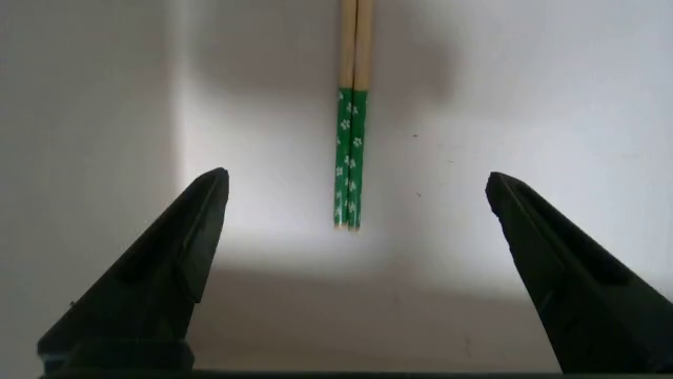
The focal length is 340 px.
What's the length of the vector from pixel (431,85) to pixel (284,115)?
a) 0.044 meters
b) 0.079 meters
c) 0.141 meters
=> b)
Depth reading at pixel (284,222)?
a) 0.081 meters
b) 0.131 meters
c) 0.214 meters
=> c)
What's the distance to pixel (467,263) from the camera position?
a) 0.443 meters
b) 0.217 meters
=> b)
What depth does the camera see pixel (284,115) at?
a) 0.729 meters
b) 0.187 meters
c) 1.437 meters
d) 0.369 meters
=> b)
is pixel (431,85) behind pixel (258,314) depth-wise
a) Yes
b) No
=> b)
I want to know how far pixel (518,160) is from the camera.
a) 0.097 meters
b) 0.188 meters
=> b)
